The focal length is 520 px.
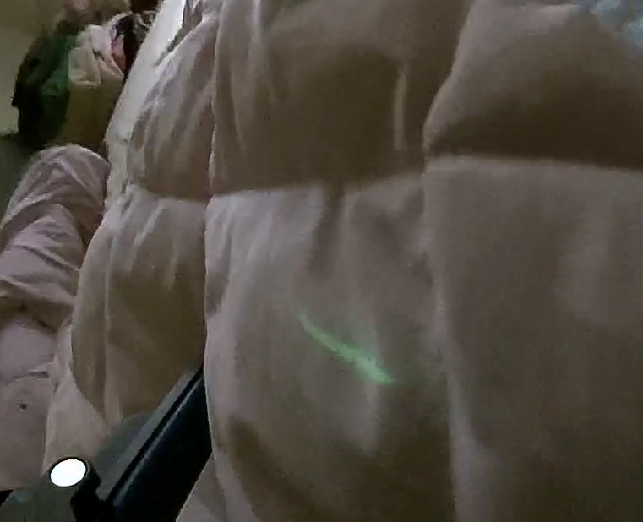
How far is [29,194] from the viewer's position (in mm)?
1084

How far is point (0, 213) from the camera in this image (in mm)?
1712

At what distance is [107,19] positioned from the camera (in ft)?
5.98

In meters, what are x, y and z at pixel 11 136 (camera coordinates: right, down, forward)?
(-1.360, -0.478, 1.887)

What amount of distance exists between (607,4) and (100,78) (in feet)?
6.29

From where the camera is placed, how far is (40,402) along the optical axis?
85.5 centimetres

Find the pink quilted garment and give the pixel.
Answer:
[531, 299]

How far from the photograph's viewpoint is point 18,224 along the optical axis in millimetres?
1046

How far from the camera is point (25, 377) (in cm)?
87.1

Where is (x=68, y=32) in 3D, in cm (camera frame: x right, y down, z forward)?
(-107.7, -86.8, 178.1)

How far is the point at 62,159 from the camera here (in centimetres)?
113.5

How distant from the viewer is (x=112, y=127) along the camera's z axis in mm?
1550
